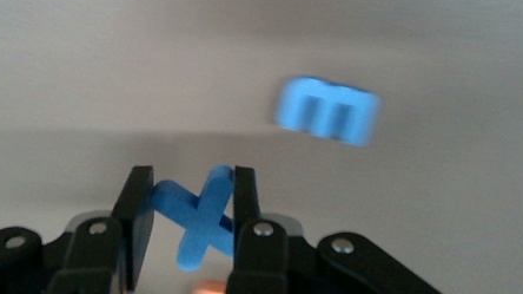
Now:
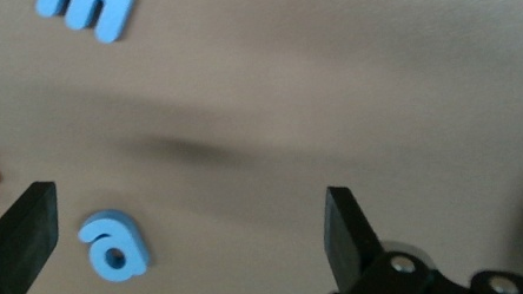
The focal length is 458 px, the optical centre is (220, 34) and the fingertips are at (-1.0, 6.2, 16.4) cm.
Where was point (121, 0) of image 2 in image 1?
[368, 104]
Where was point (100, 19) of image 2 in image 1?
[349, 124]
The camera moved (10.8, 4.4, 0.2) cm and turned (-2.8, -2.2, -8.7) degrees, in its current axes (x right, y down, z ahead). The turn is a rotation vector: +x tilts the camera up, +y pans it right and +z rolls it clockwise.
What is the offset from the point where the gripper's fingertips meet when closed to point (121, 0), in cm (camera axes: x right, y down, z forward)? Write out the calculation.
Match in image 1: (368, 104)
Lens distortion: small
Without the rotation = (368, 104) rotated by (2.8, 2.2, 8.7) degrees = (376, 105)
Disparity in x = 376 − 121 = 255 px
Pixels from centre = 376 − 220 = 156 px
Depth = (focal length × move right − pixels from centre × move ahead) ÷ disparity = (458 × 10.8 − 156 × 0.2) ÷ 255 = (4946.4 − 31.2) ÷ 255 = 4915.2 ÷ 255 = 19.3 cm
Right of the camera = (x − centre x) × depth ÷ focal length = (121 − 220) × 19.3 ÷ 458 = -4.2 cm
Down from the camera = (y − centre y) × depth ÷ focal length = (0 − 34) × 19.3 ÷ 458 = -1.4 cm
From the fingertips = (right, down, depth) − fingertips = (-4.2, -1.4, 19.3) − (-1.0, 6.2, 16.4) = (-3.2, -7.6, 2.9) cm
Would the fingertips close on that exact spot? no
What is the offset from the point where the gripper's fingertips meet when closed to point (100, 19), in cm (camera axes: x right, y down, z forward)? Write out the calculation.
Match in image 1: (349, 124)
Lens distortion: small
Without the rotation = (349, 124) rotated by (2.8, 2.2, 8.7) degrees = (353, 122)
Disparity in x = 353 − 100 = 253 px
Pixels from centre = 353 − 220 = 133 px
Depth = (focal length × move right − pixels from centre × move ahead) ÷ disparity = (458 × 10.8 − 133 × 0.2) ÷ 253 = (4946.4 − 26.6) ÷ 253 = 4919.8 ÷ 253 = 19.4 cm
Right of the camera = (x − centre x) × depth ÷ focal length = (100 − 220) × 19.4 ÷ 458 = -5.1 cm
Down from the camera = (y − centre y) × depth ÷ focal length = (19 − 34) × 19.4 ÷ 458 = -0.6 cm
From the fingertips = (right, down, depth) − fingertips = (-5.1, -0.6, 19.4) − (-1.0, 6.2, 16.4) = (-4.1, -6.8, 3.0) cm
Would the fingertips close on that exact spot? no
